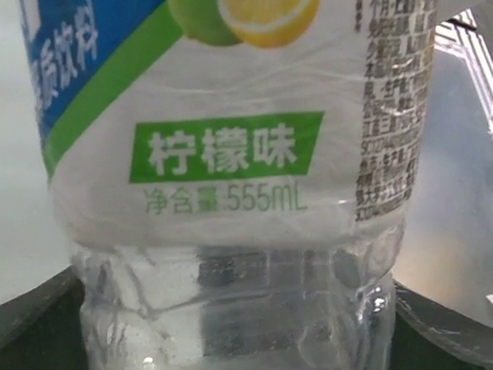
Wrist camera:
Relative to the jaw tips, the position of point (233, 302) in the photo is lower.
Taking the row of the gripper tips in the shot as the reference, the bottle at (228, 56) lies above it.
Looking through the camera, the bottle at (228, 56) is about 5.5 cm away.
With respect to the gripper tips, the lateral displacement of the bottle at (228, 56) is 0.2 cm to the right.
